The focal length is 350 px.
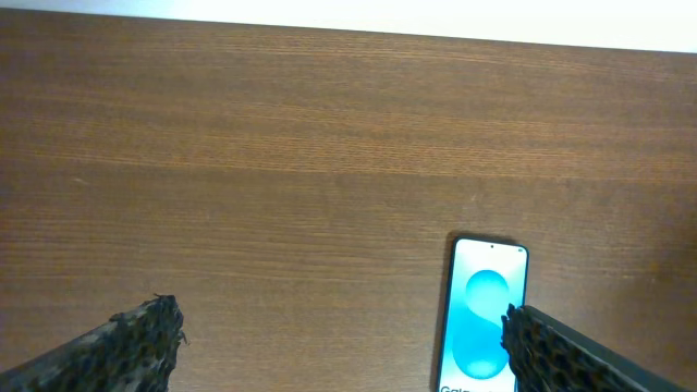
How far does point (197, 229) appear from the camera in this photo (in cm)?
33.5

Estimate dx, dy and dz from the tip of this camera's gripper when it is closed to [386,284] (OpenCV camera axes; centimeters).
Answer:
(3.7, 5.2, 24.9)

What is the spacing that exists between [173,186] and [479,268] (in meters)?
0.306

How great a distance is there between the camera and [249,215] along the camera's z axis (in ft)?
1.116

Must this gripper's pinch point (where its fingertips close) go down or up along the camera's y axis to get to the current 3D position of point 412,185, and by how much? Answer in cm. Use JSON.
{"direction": "up", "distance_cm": 4.5}

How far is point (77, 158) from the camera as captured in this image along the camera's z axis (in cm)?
33.2

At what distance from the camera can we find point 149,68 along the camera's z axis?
34.6cm

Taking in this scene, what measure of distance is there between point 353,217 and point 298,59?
0.170 m

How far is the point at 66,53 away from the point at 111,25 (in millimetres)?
50

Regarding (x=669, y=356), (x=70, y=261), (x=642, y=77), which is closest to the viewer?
(x=70, y=261)

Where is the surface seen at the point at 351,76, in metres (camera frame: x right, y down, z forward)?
(0.002, -0.123, 0.363)

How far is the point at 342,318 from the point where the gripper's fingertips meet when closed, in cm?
25.6

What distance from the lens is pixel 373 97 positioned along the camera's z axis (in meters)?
0.362

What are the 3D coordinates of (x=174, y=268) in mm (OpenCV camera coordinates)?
(-163, 67, 329)

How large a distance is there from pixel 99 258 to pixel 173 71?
19.2cm

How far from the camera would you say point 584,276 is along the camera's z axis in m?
0.362

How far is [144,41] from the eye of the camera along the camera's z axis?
34.8 centimetres

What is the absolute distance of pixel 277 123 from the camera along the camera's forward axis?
35.1cm

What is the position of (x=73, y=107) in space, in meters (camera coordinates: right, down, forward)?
(-0.265, -0.086, 0.336)

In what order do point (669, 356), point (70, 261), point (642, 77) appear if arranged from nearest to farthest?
point (70, 261) → point (669, 356) → point (642, 77)

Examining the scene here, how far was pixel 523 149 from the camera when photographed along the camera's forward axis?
371 millimetres

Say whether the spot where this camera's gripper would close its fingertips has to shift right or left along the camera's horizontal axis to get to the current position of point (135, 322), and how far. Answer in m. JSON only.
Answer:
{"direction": "left", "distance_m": 0.046}

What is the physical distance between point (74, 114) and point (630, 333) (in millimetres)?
595

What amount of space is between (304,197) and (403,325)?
0.156 metres

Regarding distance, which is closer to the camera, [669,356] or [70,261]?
[70,261]

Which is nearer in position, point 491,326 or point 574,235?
point 491,326

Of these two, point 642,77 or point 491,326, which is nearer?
point 491,326
